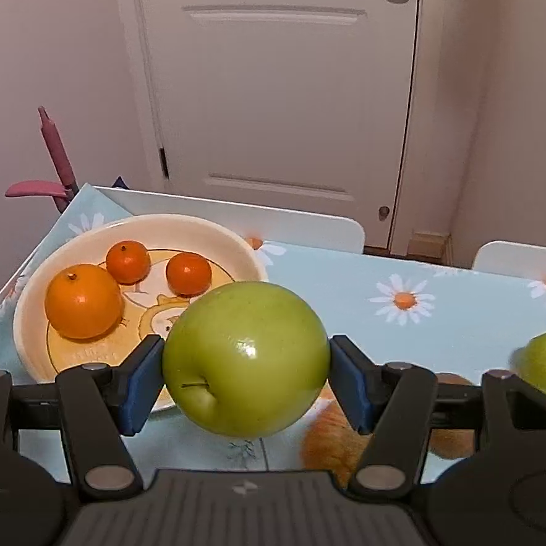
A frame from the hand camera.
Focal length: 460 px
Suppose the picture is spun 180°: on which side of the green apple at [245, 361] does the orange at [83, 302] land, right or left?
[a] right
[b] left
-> a
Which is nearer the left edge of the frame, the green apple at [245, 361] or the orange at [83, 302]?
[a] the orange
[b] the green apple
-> a
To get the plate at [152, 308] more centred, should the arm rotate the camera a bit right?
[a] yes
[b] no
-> b
